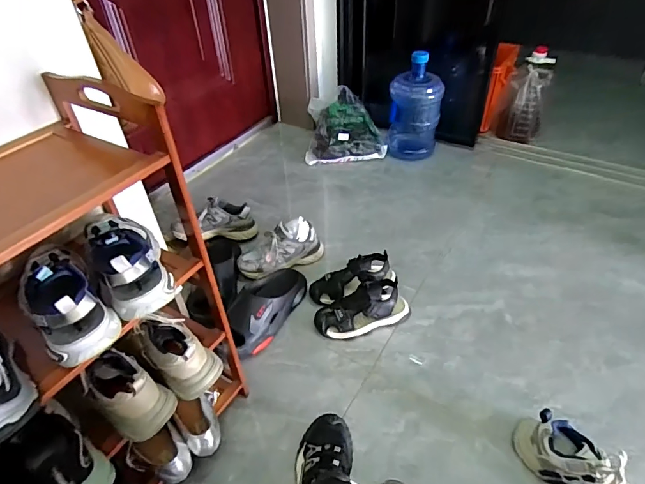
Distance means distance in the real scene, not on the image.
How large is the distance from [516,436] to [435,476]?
0.18 meters

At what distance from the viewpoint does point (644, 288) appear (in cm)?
108.7

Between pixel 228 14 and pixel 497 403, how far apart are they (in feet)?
4.78

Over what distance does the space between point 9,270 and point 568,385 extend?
1057 mm

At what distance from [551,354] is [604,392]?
0.389 feet

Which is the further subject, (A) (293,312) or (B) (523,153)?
(B) (523,153)

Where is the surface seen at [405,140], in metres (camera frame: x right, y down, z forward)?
(0.310, -0.379, 1.554)

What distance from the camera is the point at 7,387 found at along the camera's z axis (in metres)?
0.44

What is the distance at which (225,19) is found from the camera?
4.786ft

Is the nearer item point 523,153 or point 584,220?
point 584,220

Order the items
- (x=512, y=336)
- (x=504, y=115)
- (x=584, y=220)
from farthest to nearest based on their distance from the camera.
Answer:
(x=504, y=115) > (x=584, y=220) > (x=512, y=336)

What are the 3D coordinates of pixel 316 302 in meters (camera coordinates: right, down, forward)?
(-0.016, 0.156, 1.061)

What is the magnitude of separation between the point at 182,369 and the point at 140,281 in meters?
0.16

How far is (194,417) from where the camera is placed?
78.0 centimetres

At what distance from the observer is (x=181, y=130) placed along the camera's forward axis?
5.042ft

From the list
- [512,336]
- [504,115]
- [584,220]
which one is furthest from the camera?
[504,115]

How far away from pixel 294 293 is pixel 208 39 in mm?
972

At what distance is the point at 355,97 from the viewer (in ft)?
5.55

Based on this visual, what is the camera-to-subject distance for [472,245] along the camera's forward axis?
1.26m

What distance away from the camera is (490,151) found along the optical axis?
163.3cm

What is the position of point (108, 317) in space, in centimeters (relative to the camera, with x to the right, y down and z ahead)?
(-27.1, 9.6, 52.4)

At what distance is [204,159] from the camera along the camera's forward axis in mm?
1626

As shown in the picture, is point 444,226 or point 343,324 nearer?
point 343,324
